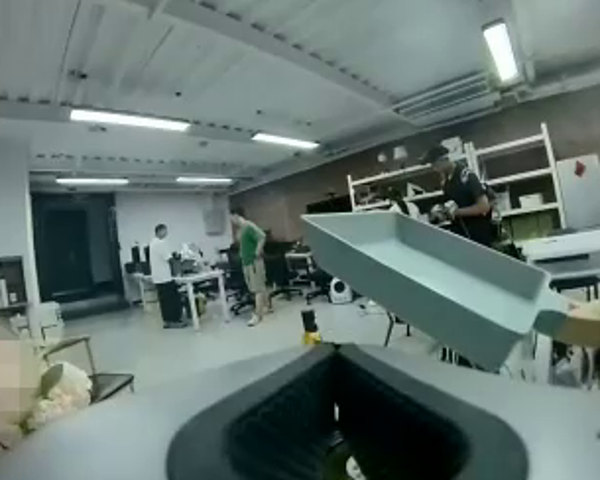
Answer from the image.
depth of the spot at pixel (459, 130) I'd estimate 4.007 meters.
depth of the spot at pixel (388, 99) I'd estimate 3.654 meters.
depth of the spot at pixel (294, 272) I'd estimate 5.912 meters.
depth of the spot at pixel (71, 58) I'd estimate 1.974 meters.
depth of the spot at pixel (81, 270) I'd estimate 5.011 meters.
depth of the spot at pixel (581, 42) I'd estimate 2.143 meters.
